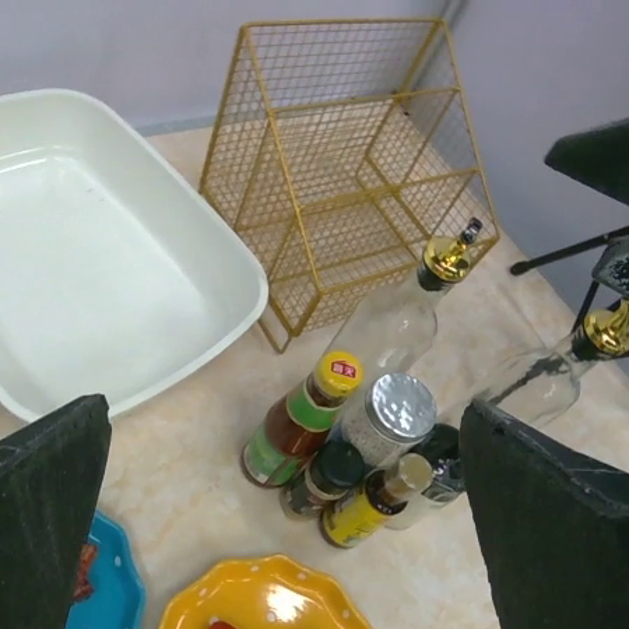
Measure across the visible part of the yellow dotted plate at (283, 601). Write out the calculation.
Physical size ≈ 16.2 cm
Opposite edges: (164, 612), (358, 612)
Size in the image = 358 - 164 = 194 px
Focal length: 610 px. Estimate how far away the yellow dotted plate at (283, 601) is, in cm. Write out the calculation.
Depth = focal length × physical size / size in the image = 610 × 16.2 / 194 = 50.9 cm
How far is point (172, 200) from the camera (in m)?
0.65
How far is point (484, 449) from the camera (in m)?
0.13
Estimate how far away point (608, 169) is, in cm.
25.8
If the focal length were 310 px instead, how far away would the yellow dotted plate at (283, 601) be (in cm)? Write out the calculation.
Depth = focal length × physical size / size in the image = 310 × 16.2 / 194 = 25.9 cm
